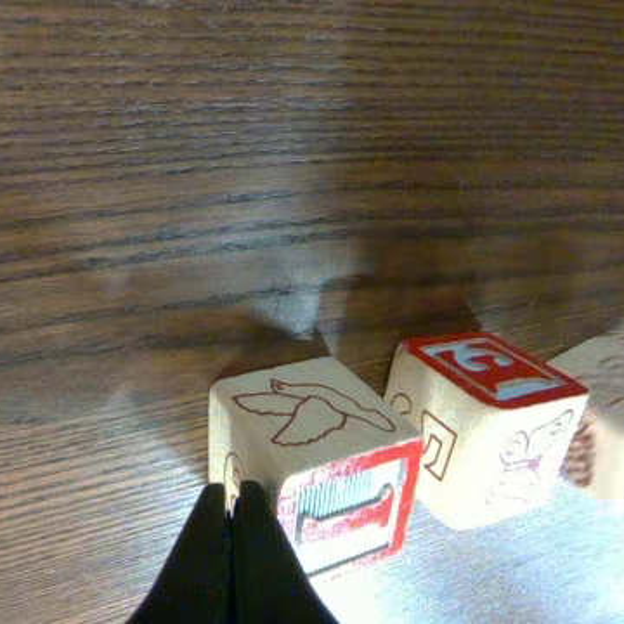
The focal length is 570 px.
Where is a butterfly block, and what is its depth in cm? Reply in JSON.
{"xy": [311, 435], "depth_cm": 9.8}
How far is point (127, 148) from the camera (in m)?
0.089
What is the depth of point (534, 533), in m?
0.201
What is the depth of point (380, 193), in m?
0.113
